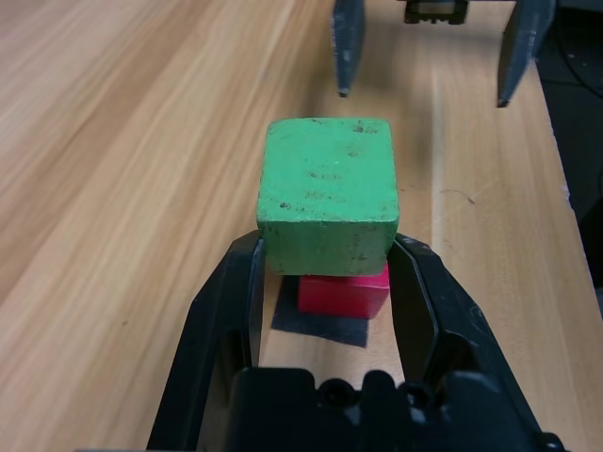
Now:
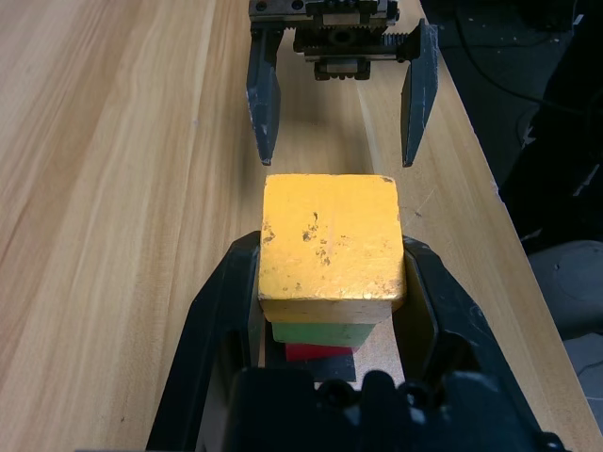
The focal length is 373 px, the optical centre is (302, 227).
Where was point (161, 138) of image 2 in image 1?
[226, 83]
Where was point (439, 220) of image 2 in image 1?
[493, 212]
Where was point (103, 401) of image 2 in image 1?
[110, 302]
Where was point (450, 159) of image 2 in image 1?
[519, 155]
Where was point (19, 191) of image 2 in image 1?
[86, 105]
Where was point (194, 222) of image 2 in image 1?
[238, 162]
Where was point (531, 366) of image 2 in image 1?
[570, 384]
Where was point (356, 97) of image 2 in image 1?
[429, 79]
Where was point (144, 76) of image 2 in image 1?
[224, 27]
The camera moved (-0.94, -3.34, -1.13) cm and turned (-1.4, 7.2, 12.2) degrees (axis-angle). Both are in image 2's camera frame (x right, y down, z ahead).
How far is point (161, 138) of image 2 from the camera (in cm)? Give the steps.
Match in image 1: (226, 83)
Lens distortion: small
With the camera's turn undone = (226, 83) rotated by (1.4, -7.2, -12.2) degrees = (143, 92)
Disparity in y = 92 − 138 = -46 px
Pixels from centre = 92 − 227 = -135 px
Depth = (focal length × move down − pixels from centre × move ahead) ÷ disparity = (373 × (-3.34) − (-135) × (-1.13)) ÷ (-46) = (-1245.82 − 152.55) ÷ (-46) = -1398.37 ÷ (-46) = 30.4 cm
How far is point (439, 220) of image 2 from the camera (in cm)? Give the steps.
Match in image 1: (493, 212)
Lens distortion: small
With the camera's turn undone = (493, 212) rotated by (1.4, -7.2, -12.2) degrees = (430, 171)
Disparity in y = 171 − 220 = -49 px
Pixels from centre = 171 − 227 = -56 px
Depth = (focal length × move down − pixels from centre × move ahead) ÷ disparity = (373 × (-3.34) − (-56) × (-1.13)) ÷ (-49) = (-1245.82 − 63.28) ÷ (-49) = -1309.1 ÷ (-49) = 26.7 cm
